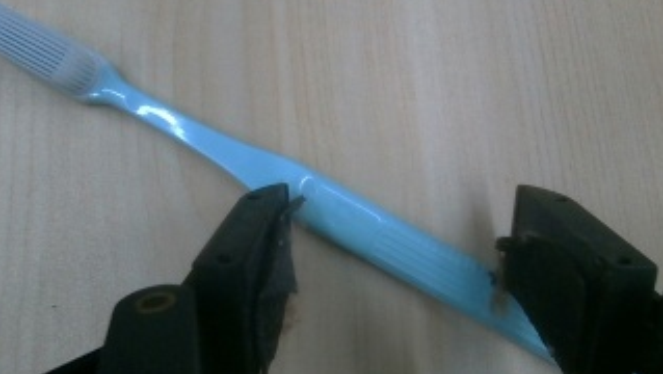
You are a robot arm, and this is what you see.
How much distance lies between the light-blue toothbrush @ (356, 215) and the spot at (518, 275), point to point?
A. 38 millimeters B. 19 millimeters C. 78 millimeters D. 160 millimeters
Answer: A. 38 millimeters
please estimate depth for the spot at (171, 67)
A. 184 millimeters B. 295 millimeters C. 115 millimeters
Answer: C. 115 millimeters
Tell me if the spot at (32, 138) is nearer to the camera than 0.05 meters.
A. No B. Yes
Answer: A. No
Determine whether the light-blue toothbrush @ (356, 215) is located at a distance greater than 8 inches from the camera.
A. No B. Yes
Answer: A. No
